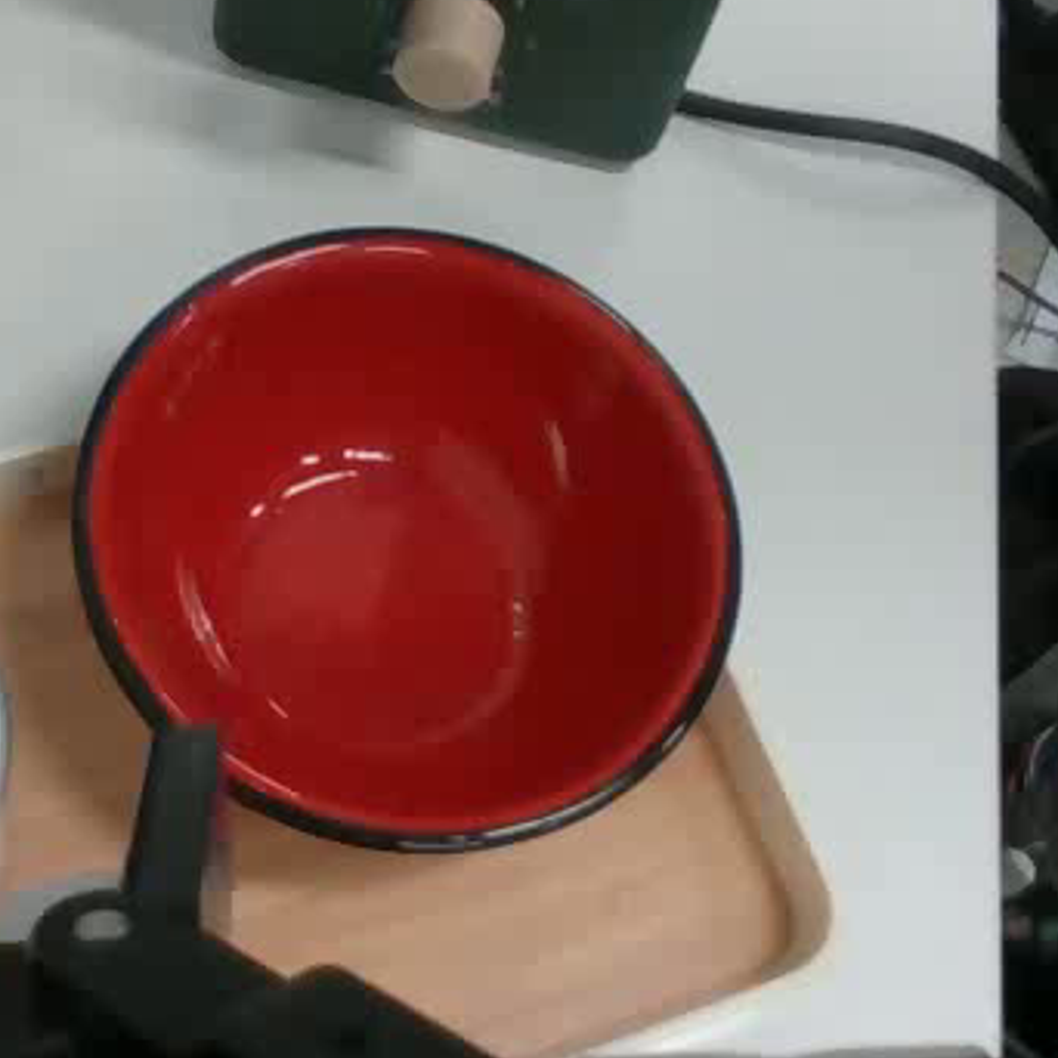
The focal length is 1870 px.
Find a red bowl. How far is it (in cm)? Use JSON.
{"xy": [409, 542], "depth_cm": 49.1}
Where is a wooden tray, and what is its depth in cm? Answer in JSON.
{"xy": [675, 898], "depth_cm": 47.7}
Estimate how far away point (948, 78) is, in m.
0.58
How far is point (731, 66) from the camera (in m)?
0.58
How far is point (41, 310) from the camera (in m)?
0.52
